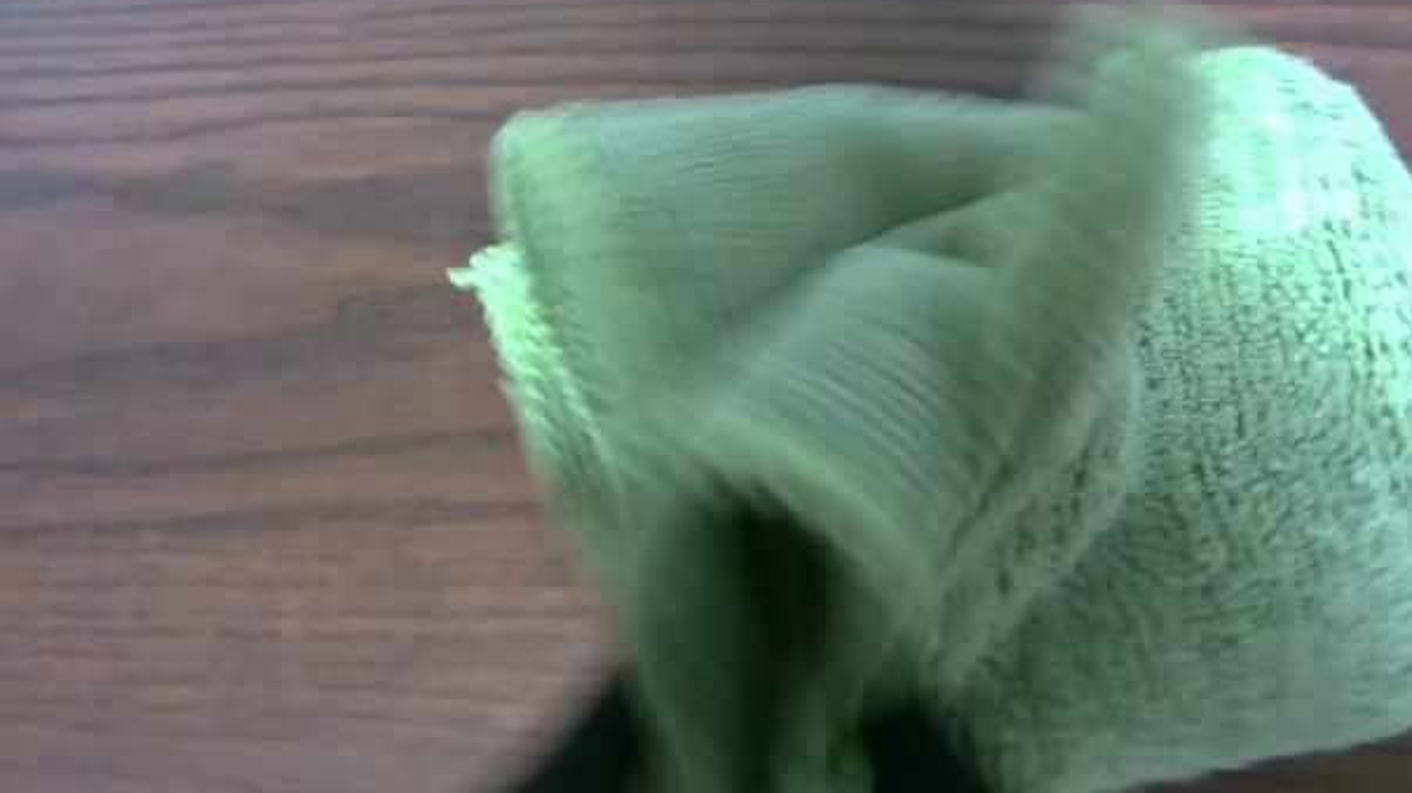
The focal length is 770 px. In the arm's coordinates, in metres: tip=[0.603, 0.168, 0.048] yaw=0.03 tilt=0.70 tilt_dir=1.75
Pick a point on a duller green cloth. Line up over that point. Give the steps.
Duller green cloth: pixel (1049, 343)
Going straight down, the gripper lands at: (783, 631)
Error right in the image ≈ 0.045 m
Error up in the image ≈ 0.048 m
Image right, in the arm's axes = (cos(yaw), sin(yaw)) = (cos(0.03), sin(0.03)) = (1.000, 0.030)
Image up, in the arm's axes = (-sin(yaw), cos(yaw)) = (-0.030, 1.000)
Move = error right * image right + error up * image up = 0.045 * (1.000, 0.030) + 0.048 * (-0.030, 1.000) = (0.044, 0.049) m
Target = tip + move = (0.603, 0.168) + (0.044, 0.049) = (0.647, 0.217) m
Length of the move = sqrt(0.044^2 + 0.049^2) = 0.066 m
Already lined up (within 0.02 m)? 0.066 >= 0.02, so no
